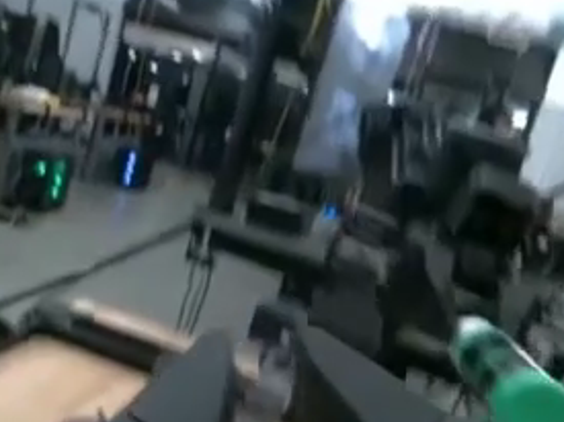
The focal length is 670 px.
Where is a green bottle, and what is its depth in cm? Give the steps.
Position in the image: (528, 398)
Edges: (488, 412), (532, 363)
Size in the image = sqrt((532 - 488)**2 + (412 - 363)**2) = 66 px
True size ~ 3.0 cm
Depth = focal length * true size / size in the image = 670 * 3.0 / 66 = 30.5 cm
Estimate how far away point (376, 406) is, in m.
0.076
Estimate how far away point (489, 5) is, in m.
4.382
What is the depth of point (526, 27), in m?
4.393
